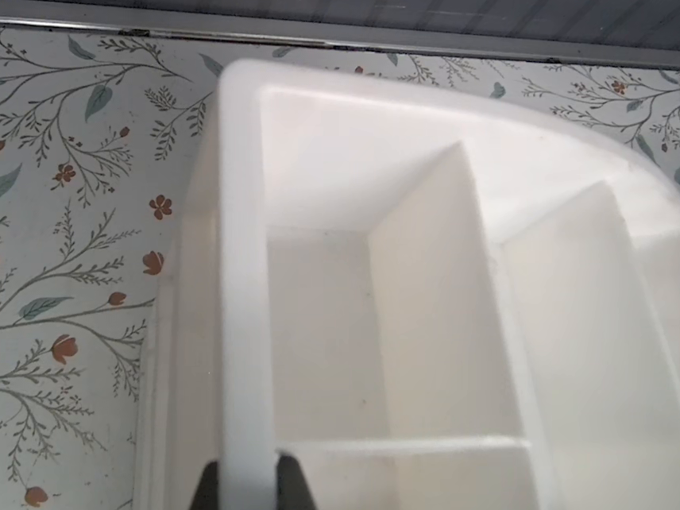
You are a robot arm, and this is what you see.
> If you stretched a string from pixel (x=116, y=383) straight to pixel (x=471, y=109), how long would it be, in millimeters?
266 mm
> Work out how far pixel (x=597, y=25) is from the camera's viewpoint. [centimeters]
60.3 cm
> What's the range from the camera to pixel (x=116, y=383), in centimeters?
32.0 cm
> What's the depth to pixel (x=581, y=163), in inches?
6.9 in
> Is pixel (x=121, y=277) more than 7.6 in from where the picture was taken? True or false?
true
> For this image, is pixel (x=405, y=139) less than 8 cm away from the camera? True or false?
false
